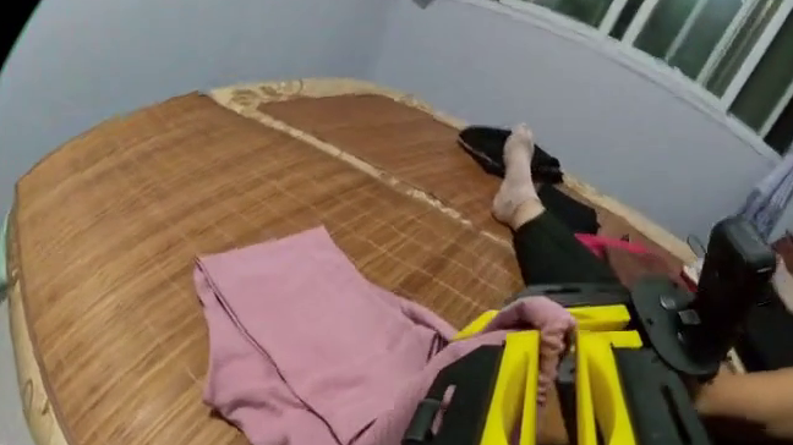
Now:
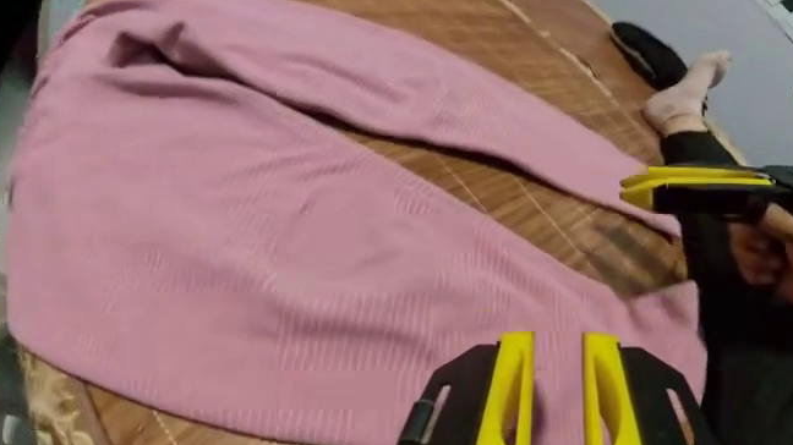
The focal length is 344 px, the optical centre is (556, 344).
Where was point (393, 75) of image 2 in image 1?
[277, 294]
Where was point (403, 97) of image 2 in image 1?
[289, 312]
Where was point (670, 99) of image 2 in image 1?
[506, 195]
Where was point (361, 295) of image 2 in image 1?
out of view
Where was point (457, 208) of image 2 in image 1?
[345, 389]
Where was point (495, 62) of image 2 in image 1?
[352, 240]
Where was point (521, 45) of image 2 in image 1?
[373, 208]
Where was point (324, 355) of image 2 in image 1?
out of view
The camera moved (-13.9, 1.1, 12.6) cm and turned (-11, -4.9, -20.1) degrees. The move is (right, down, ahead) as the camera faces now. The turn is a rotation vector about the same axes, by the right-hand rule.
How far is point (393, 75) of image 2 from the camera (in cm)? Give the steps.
In image 1: (277, 294)
Lens distortion: too large to triangulate
Depth ~ 28.7 cm
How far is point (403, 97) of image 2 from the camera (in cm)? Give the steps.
In image 1: (289, 312)
Lens distortion: too large to triangulate
Depth ~ 28.8 cm
